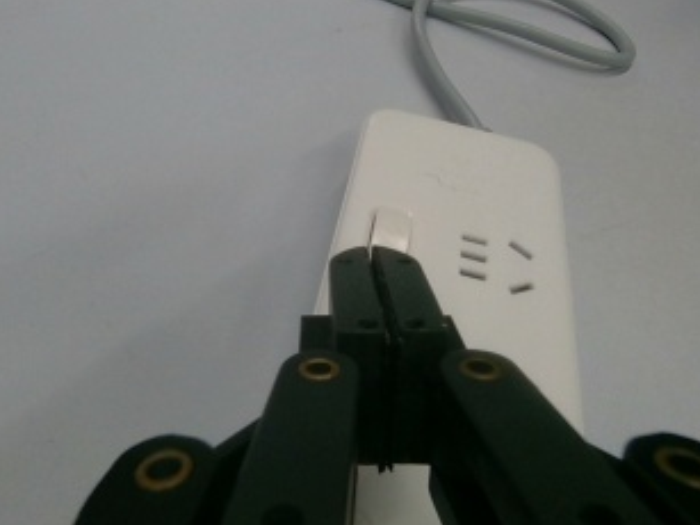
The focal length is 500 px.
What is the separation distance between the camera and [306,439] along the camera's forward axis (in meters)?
0.06

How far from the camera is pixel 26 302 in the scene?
14.5 centimetres

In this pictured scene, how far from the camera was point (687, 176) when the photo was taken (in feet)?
0.76

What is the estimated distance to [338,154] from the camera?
204 millimetres

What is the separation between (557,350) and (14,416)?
146 mm

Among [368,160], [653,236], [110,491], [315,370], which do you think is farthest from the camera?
[653,236]

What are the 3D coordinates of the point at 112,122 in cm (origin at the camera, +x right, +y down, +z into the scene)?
(-9.6, -5.7, 19.4)

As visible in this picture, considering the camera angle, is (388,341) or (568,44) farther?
(568,44)

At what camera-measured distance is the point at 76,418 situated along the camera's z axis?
0.425 ft

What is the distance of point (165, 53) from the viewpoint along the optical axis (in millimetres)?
223

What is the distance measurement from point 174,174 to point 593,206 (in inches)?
6.70

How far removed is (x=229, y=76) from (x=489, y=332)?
164 millimetres

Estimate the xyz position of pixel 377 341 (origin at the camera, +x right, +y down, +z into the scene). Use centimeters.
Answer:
(0.4, 1.3, 8.0)

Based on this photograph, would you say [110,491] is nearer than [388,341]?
Yes

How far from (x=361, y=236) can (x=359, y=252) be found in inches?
1.45

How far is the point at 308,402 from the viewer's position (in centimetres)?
6.5

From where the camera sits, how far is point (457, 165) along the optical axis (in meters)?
0.17

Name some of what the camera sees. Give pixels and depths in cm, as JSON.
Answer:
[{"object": "power strip", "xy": [486, 192], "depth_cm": 16.4}, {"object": "white rocker switch", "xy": [391, 229], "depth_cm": 14.7}]
